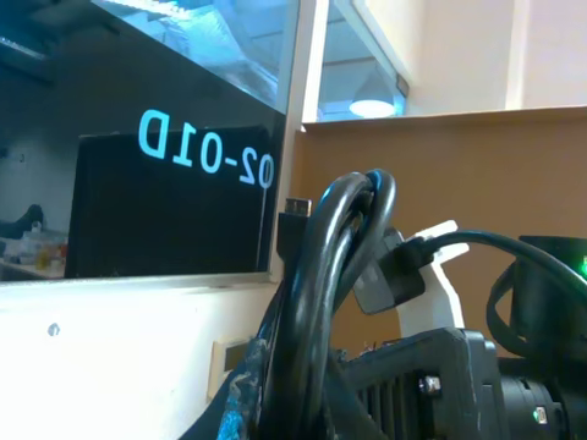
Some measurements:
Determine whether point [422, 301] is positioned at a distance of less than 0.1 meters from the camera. no
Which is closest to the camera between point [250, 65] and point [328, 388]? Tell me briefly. Comparing how far point [250, 65] and point [328, 388] are from the camera, the nearer is point [328, 388].
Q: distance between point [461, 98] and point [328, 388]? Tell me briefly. Point [461, 98] and point [328, 388] are 2.085 meters apart.
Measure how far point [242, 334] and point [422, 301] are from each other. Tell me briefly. Going straight from point [242, 334] to point [422, 301] covers 0.768 meters.
